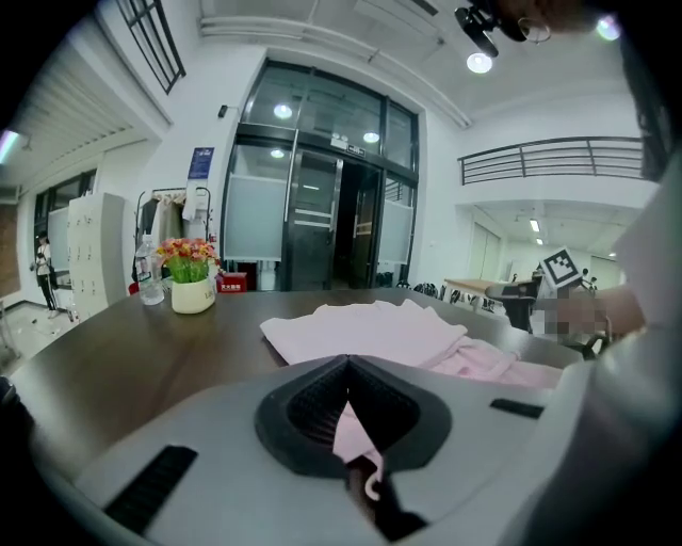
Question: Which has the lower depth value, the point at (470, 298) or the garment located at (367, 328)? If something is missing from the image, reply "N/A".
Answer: The garment located at (367, 328)

